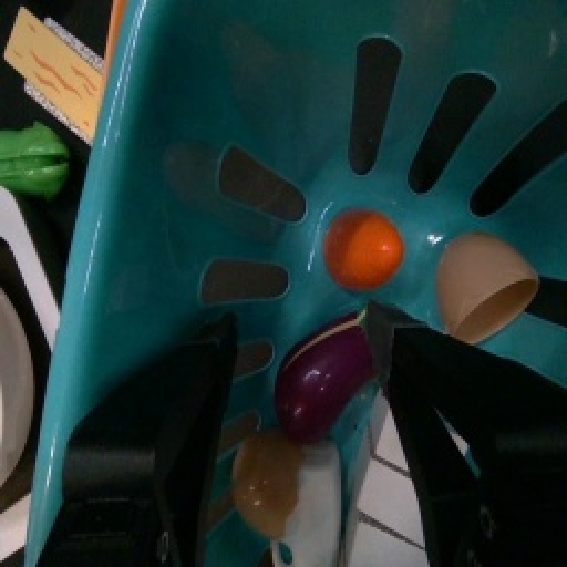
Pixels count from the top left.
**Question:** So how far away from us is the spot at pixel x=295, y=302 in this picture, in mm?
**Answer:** I'd estimate 197mm.

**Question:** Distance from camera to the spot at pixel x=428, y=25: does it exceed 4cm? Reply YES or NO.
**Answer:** YES.

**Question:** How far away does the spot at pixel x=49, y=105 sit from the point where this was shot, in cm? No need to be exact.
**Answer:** 21cm, roughly.

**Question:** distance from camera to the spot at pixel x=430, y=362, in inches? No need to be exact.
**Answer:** 4in.

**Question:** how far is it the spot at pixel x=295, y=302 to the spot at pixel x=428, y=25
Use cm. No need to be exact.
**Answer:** They're about 12cm apart.

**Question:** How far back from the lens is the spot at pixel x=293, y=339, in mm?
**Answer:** It's 198mm away.

